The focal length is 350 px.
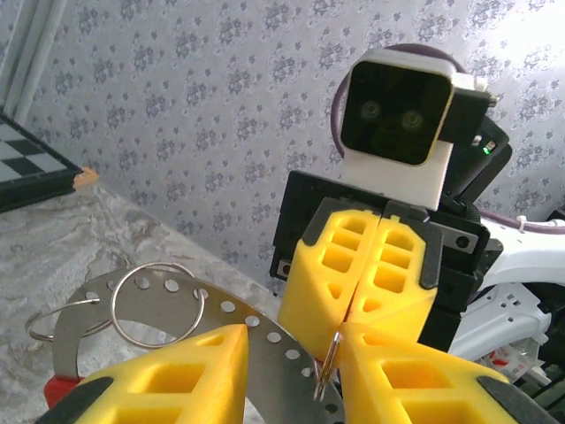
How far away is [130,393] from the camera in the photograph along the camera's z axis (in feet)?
0.197

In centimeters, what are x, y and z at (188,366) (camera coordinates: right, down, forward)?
(-1.9, 3.2, 7.1)

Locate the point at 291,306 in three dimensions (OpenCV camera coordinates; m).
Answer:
(0.003, 0.033, 0.121)

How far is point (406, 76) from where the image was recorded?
13.9 cm

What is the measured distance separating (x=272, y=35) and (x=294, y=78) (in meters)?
0.082

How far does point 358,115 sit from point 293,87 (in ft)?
1.712

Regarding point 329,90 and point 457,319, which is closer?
point 457,319

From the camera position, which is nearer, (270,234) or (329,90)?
(329,90)

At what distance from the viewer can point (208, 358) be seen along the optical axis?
0.235ft

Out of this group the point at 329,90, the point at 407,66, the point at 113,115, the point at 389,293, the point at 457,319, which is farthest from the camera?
the point at 113,115

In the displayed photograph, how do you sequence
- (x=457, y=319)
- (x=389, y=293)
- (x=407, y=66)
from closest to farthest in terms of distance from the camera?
(x=389, y=293)
(x=407, y=66)
(x=457, y=319)

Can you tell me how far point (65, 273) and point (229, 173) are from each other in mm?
350

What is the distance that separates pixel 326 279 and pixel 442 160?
8.4cm

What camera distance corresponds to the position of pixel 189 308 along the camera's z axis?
12.3cm

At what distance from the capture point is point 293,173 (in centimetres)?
17.2

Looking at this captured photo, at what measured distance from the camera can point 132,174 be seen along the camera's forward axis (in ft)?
2.404

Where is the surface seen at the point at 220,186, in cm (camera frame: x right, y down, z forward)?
(-12.8, -5.3, 72.0)

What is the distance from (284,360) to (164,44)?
675mm

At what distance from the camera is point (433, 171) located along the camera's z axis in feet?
0.515

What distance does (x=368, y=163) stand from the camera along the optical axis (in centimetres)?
16.7

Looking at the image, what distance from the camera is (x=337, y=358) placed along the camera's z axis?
0.100m

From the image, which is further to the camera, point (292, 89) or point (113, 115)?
point (113, 115)

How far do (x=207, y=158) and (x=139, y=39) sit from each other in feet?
0.820
